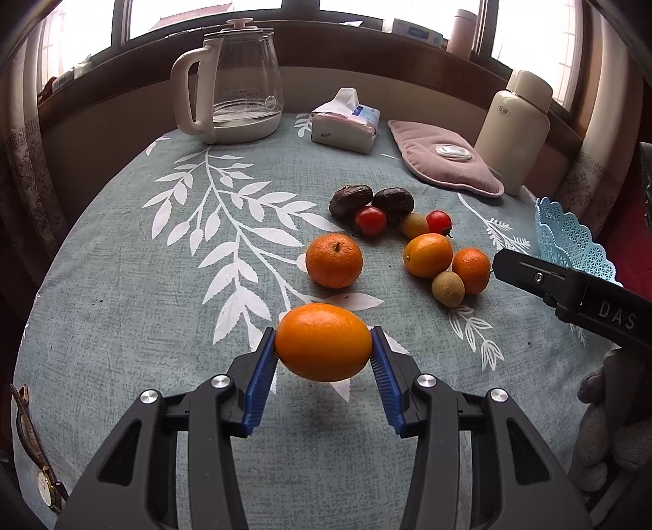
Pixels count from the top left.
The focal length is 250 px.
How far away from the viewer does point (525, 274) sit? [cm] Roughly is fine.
10 cm
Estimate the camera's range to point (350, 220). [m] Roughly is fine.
0.24 m
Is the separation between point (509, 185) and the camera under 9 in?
no
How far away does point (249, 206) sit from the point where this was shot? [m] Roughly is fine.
0.23 m
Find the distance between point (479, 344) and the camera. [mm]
161 mm
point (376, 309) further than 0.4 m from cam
no
